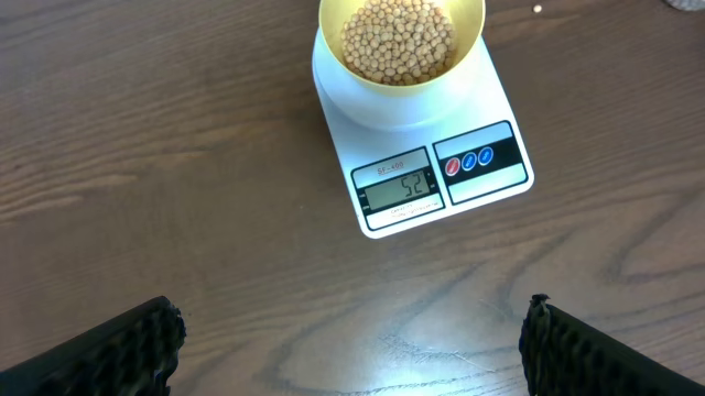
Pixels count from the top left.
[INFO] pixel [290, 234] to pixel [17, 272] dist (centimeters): 27.6
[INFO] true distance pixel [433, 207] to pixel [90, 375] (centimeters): 26.5
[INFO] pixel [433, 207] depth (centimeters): 30.2
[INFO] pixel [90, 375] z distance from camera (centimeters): 6.5
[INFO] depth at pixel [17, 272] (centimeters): 34.7
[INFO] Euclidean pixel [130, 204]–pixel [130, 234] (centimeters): 3.0
